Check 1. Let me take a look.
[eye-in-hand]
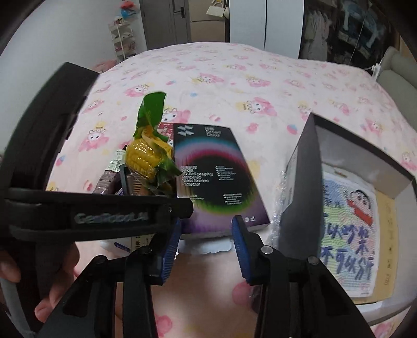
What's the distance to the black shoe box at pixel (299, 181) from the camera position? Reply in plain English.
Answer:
It's 15.8 centimetres away.
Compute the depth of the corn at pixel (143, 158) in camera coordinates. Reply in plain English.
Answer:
15.5 centimetres.
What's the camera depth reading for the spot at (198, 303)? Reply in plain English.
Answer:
Close to 14.1 centimetres.
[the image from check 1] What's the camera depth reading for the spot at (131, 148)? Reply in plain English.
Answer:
Roughly 15.8 centimetres from the viewpoint.
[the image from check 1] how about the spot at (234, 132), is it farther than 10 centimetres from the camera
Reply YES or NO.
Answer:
YES
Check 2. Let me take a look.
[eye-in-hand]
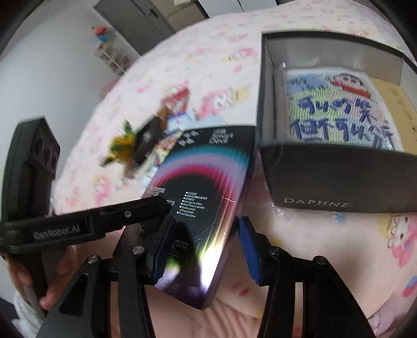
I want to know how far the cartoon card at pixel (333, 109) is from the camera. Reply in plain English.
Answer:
Looks like 13.0 centimetres.
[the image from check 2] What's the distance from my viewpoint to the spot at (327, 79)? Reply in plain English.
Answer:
I'd estimate 14.7 centimetres.
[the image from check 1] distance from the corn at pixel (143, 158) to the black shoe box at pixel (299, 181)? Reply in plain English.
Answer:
17.1 centimetres
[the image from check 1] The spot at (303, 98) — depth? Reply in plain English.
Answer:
It's 38.1 centimetres away.
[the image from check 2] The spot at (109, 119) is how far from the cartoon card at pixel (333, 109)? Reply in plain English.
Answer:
Looks like 68.5 centimetres.
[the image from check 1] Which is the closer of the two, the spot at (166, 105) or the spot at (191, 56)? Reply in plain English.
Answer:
The spot at (166, 105) is nearer the lens.
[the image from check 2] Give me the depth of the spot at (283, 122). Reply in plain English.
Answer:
15.7 centimetres, roughly.
